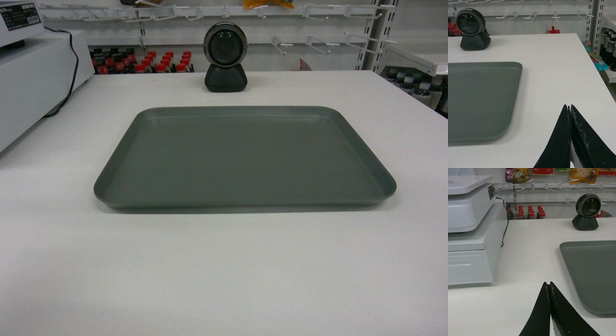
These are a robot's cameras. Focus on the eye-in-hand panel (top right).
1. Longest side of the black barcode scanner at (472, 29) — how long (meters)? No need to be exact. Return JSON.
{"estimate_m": 0.14}
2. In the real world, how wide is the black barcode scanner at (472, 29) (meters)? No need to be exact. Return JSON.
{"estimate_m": 0.08}
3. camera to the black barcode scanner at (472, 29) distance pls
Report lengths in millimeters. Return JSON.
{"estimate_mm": 575}
